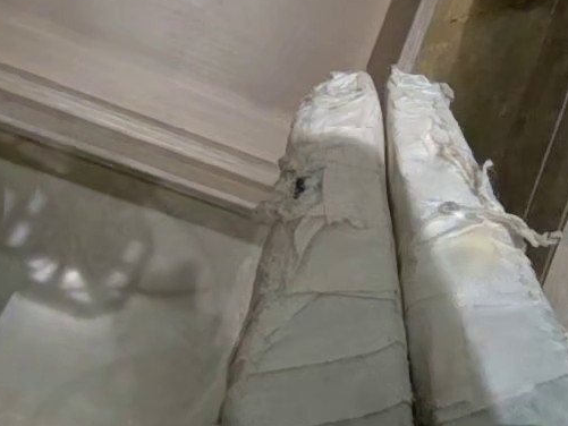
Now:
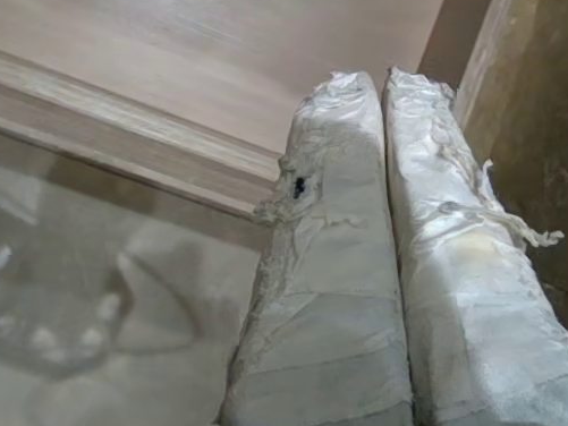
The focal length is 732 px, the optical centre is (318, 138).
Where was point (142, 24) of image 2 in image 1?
[137, 50]
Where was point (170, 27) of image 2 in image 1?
[160, 53]
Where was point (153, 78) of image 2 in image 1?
[146, 93]
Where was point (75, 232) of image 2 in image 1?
[81, 219]
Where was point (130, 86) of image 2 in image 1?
[128, 99]
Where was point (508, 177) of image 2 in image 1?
hidden
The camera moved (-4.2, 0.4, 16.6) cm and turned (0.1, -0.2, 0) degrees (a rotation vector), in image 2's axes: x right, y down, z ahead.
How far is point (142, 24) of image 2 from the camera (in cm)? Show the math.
Match in image 1: (137, 50)
Lens distortion: small
Corrected for the turn = (137, 50) rotated by (-0.1, 0.2, 0) degrees = (140, 51)
Shift in y = 51 − 24 = 27 px
Pixels from centre = 51 − 138 = -87 px
Depth = (focal length × move down − pixels from centre × move ahead) / shift = (732 × 0.4 − (-87) × 16.6) / 27 = (292.8 − (-1444.2)) / 27 = 1737 / 27 = 64.3 cm
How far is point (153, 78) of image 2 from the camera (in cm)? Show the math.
Match in image 1: (146, 93)
Lens distortion: small
Corrected for the turn = (146, 93) rotated by (-0.1, 0.2, 0) degrees = (149, 94)
Shift in y = 94 − 78 = 16 px
Pixels from centre = 94 − 138 = -44 px
Depth = (focal length × move down − pixels from centre × move ahead) / shift = (732 × 0.4 − (-44) × 16.6) / 16 = (292.8 − (-730.4)) / 16 = 1023.2 / 16 = 64.0 cm
